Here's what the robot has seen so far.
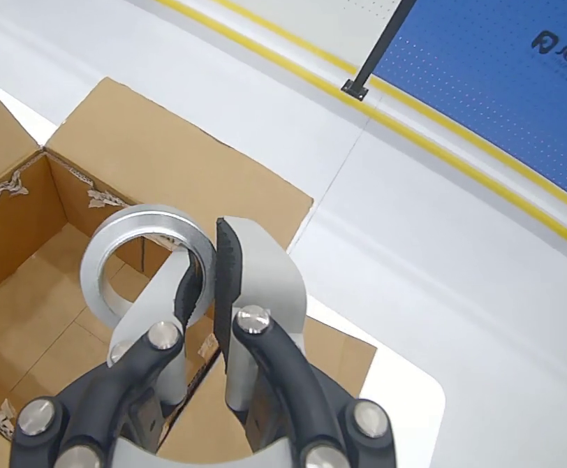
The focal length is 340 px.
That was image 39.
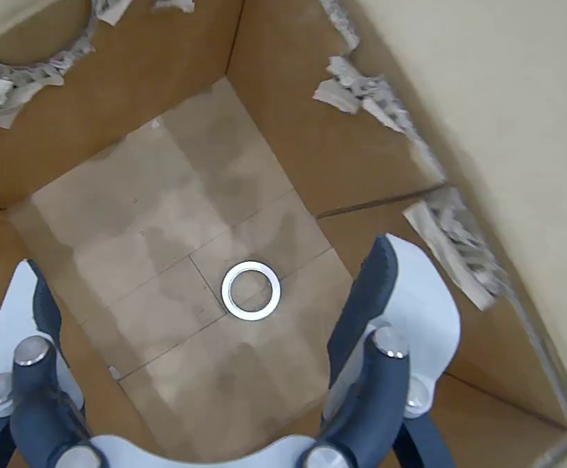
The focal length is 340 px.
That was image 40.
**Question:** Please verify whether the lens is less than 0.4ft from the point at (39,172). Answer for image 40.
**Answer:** No.

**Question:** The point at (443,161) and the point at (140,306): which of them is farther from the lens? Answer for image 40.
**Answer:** point at (140,306)

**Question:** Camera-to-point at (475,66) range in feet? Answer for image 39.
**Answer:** 5.8

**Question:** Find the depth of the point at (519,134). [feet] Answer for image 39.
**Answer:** 6.3

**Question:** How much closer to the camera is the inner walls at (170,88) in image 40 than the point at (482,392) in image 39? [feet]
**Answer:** 3.5

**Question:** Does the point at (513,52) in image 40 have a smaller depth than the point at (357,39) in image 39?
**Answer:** Yes.

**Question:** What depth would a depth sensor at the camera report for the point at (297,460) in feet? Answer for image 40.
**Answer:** 0.2

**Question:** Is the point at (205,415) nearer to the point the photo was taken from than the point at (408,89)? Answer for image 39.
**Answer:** Yes.

